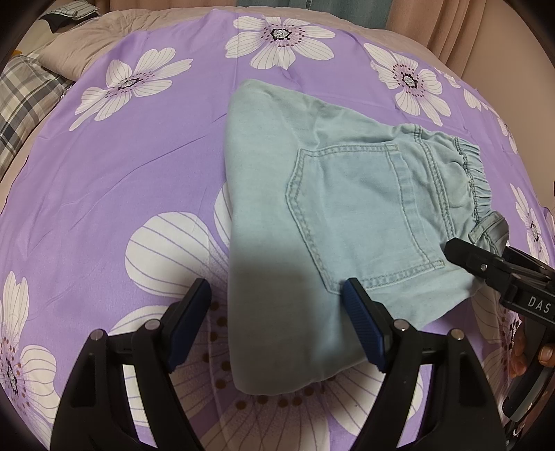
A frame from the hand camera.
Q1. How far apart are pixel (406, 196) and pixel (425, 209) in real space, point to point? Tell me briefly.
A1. The estimated distance from pixel (425, 209) to pixel (406, 196) is 21 millimetres.

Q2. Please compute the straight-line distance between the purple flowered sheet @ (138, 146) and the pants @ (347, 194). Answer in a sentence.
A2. Taking depth into account, the purple flowered sheet @ (138, 146) and the pants @ (347, 194) are 206 millimetres apart.

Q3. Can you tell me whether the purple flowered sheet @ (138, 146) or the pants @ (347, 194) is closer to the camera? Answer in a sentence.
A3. Weighing the purple flowered sheet @ (138, 146) against the pants @ (347, 194) for camera distance, the nearer is the pants.

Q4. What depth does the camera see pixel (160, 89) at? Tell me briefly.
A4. The distance between the lens and pixel (160, 89) is 242 millimetres.

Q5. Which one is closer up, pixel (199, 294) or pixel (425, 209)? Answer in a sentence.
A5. Measured from the camera, the closer of pixel (199, 294) and pixel (425, 209) is pixel (199, 294).

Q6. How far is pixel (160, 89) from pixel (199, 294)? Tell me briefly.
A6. From pixel (160, 89) to pixel (199, 294) it is 321 millimetres.

